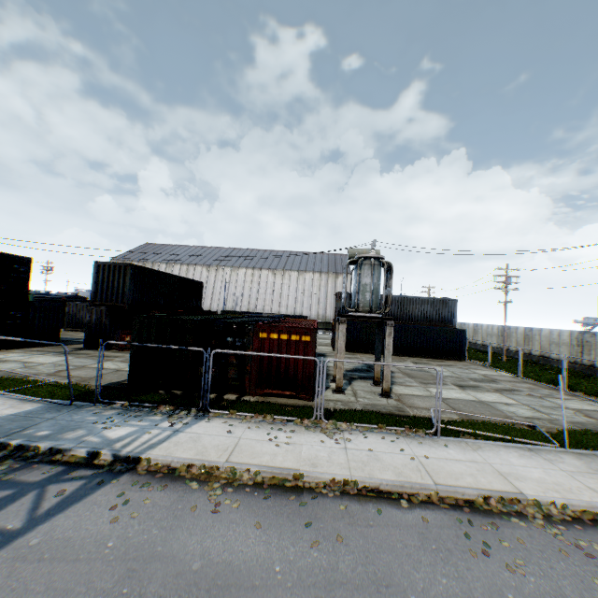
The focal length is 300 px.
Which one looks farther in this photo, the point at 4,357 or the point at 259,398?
the point at 4,357

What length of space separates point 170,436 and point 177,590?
4.52 metres

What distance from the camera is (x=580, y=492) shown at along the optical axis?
6754 mm

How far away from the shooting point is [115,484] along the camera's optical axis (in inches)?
245

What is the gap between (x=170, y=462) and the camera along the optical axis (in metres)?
6.99

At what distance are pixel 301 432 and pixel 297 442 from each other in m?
0.74

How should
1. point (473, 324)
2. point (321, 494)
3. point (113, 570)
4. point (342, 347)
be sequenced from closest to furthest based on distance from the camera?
point (113, 570)
point (321, 494)
point (342, 347)
point (473, 324)

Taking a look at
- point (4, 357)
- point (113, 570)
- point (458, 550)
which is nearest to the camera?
point (113, 570)

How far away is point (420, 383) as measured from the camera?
56.0 ft

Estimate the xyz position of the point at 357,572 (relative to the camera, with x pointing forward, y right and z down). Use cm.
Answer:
(450, 88, 411)

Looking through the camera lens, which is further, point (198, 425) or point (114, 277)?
point (114, 277)

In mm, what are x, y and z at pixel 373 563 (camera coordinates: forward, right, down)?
(4672, 1161, 4139)

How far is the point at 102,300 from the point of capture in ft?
64.3

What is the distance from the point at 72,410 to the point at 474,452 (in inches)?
482

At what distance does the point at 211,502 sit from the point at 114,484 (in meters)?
2.16

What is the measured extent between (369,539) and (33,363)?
60.2 ft

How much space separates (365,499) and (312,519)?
53.5 inches

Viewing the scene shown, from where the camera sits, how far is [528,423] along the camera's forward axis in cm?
1118

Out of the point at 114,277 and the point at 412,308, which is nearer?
the point at 114,277

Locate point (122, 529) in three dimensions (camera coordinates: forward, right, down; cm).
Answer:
(502, -296, 387)

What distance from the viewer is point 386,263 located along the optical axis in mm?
14836

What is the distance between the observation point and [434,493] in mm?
6539

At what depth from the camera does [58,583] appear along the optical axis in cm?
400
